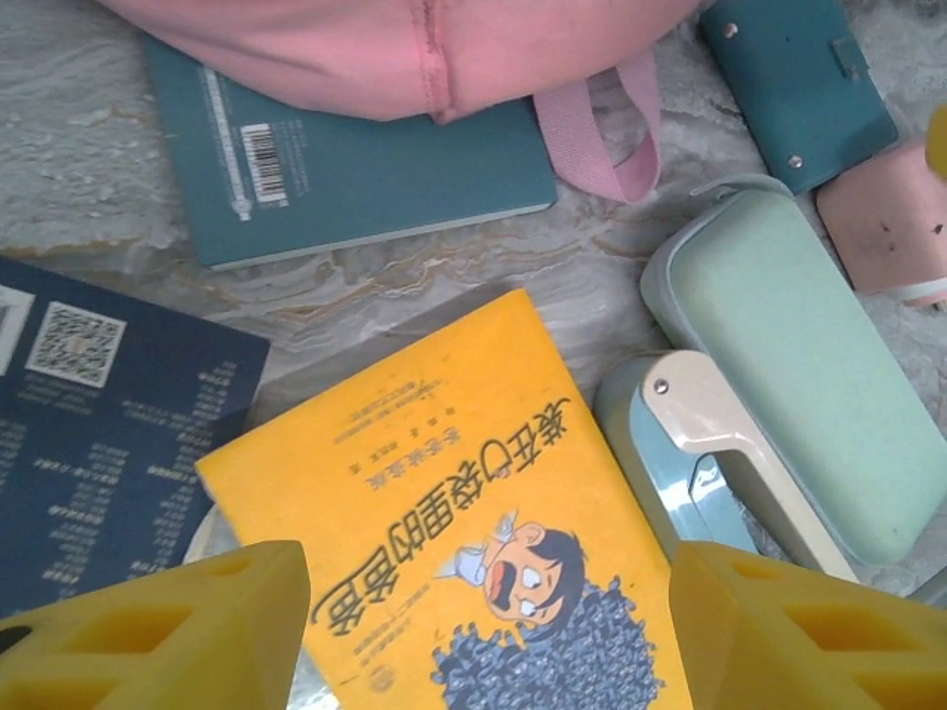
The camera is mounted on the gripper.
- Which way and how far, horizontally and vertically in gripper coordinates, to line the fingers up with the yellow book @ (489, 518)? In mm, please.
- 1 millimeter to the right, 87 millimeters down
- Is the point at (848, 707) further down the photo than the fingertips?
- yes
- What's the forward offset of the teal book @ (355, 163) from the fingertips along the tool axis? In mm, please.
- about 170 millimeters
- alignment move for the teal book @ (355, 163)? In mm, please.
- 53 millimeters to the left, 42 millimeters up
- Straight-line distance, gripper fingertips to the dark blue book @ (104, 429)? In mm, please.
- about 173 millimeters
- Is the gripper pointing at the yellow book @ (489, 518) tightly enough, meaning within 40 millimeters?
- no
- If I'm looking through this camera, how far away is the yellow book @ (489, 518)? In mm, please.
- about 232 millimeters
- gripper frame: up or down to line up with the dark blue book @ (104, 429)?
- down
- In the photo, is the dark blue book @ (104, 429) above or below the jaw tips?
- above
